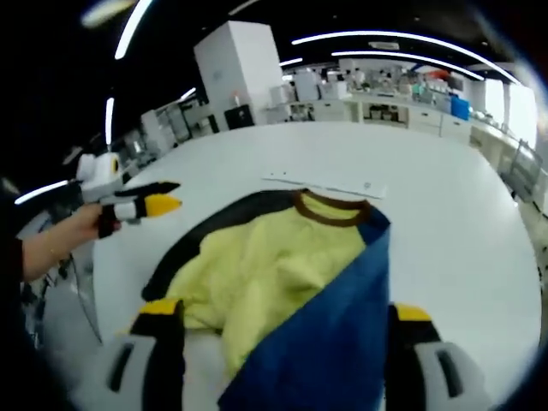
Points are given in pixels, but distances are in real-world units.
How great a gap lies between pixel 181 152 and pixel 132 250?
998mm

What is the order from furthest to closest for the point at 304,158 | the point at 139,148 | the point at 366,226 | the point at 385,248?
1. the point at 139,148
2. the point at 304,158
3. the point at 366,226
4. the point at 385,248

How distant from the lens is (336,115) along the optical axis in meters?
1.862

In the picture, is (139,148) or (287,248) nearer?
(287,248)

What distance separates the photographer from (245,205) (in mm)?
338

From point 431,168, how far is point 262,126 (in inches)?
37.58

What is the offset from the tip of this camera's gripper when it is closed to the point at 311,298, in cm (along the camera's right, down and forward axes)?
(1.7, 2.2, 3.6)

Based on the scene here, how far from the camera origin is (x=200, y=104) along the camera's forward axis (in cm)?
252.9

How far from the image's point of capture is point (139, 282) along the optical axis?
0.879ft

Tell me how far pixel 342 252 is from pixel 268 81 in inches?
121.94

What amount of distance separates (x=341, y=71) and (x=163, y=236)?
23.342 ft

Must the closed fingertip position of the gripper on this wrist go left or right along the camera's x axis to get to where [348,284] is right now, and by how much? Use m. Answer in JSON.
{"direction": "right", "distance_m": 0.059}

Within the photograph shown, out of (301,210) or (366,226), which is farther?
(301,210)

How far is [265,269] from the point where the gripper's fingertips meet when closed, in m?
0.066

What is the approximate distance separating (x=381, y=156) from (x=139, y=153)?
6277 mm

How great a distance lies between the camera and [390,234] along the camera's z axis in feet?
0.779

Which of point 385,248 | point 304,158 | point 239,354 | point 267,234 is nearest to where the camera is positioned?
point 239,354

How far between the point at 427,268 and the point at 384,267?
7.1 centimetres

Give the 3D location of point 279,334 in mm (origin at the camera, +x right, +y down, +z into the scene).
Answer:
(-3, 105, 141)

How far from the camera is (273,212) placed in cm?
32.9

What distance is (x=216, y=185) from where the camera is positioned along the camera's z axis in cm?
49.1

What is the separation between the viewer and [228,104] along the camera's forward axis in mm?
2358

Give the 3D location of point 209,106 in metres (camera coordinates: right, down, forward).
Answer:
(-1.312, -2.036, 2.570)

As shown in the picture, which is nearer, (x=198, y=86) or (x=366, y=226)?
(x=366, y=226)

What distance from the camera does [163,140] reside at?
455.2 cm

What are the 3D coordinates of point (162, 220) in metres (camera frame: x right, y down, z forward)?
(-0.336, 0.002, 0.422)

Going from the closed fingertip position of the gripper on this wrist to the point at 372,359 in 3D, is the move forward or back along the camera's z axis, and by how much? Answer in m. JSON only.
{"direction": "back", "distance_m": 0.021}
